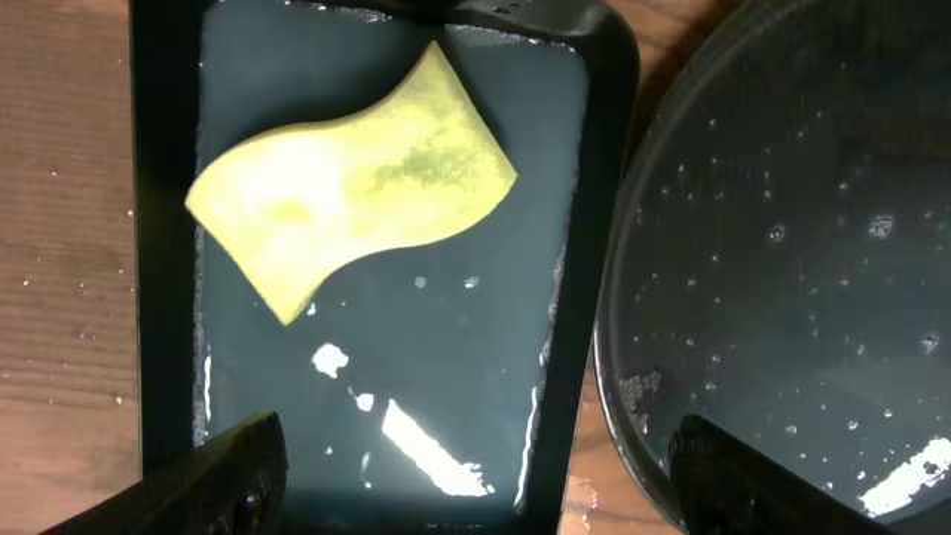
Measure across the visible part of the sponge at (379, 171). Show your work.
True span ≈ 11.8 cm
Opposite edges: (228, 253), (482, 117)
Span in the image = √((482 - 228)² + (253 - 117)²) = 288 px
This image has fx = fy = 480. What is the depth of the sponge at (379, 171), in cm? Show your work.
Distance = focal length × true span / span in the image = 480 × 11.8 / 288 = 19.7 cm
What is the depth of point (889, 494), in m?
0.30
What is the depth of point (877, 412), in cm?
28.6
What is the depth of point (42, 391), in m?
0.23
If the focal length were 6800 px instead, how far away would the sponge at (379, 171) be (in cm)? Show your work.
Distance = focal length × true span / span in the image = 6800 × 11.8 / 288 = 278.6 cm
